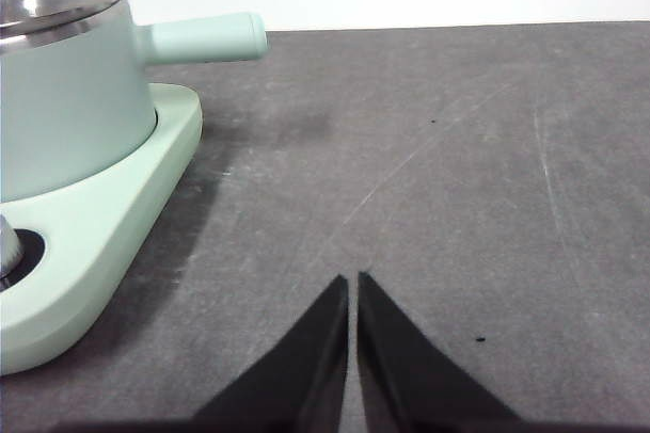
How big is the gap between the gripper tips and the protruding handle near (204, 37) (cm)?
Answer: 24.6 cm
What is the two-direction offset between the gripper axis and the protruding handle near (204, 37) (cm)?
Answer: left: 9.6 cm / up: 4.2 cm
